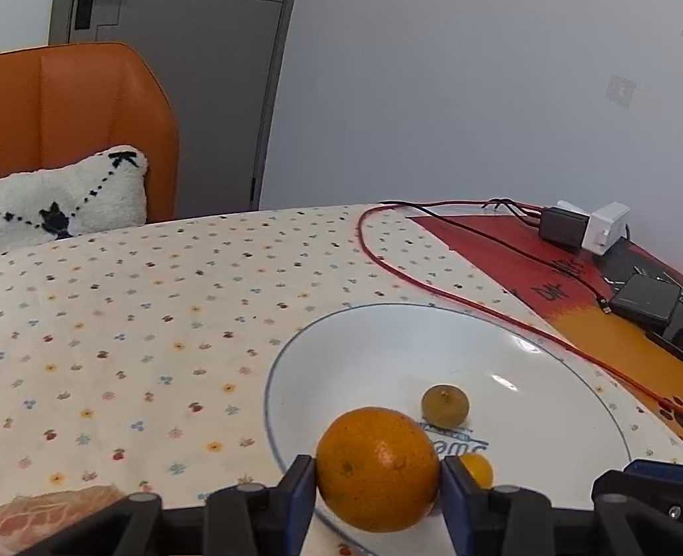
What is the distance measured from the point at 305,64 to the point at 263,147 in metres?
0.45

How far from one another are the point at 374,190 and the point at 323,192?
0.28 metres

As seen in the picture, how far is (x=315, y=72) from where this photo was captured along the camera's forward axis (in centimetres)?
164.4

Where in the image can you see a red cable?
(455,298)

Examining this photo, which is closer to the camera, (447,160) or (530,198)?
(530,198)

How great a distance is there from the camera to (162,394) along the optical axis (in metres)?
0.28

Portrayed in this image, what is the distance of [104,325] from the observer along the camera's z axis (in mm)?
321

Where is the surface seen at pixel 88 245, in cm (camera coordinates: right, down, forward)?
(-23.8, -3.8, 42.2)

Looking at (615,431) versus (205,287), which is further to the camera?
(205,287)

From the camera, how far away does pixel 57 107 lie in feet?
2.38

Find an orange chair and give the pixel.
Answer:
(43, 120)

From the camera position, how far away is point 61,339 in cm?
30.1

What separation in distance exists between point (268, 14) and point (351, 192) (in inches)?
33.33

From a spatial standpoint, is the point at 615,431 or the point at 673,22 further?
the point at 673,22

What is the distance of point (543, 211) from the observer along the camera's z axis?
25.47 inches

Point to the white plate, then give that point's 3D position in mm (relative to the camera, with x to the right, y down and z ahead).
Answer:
(553, 365), at (144, 57, 309)

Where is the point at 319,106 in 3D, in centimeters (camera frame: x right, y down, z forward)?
(-8.2, -60.2, 164.9)

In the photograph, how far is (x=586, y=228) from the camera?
597 mm

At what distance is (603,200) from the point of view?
33.87 inches

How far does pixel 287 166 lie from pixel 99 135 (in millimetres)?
1156
